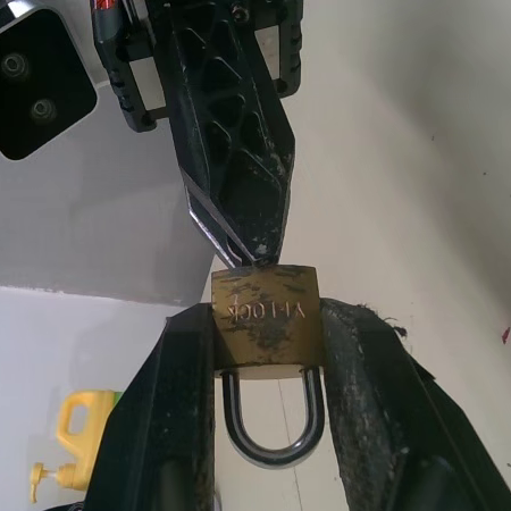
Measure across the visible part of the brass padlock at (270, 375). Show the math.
True span ≈ 4.2 cm
Endpoints: (266, 267), (274, 467)
Span in the image = √((274 - 266)² + (467 - 267)²) = 200 px
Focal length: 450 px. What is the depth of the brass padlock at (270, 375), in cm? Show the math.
Depth = focal length · true span / span in the image = 450 · 4.2 / 200 = 9.4 cm
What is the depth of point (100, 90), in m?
0.153
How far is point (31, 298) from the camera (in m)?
0.968
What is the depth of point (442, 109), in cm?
22.3
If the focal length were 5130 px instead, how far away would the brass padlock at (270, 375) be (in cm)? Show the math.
Depth = focal length · true span / span in the image = 5130 · 4.2 / 200 = 107.7 cm
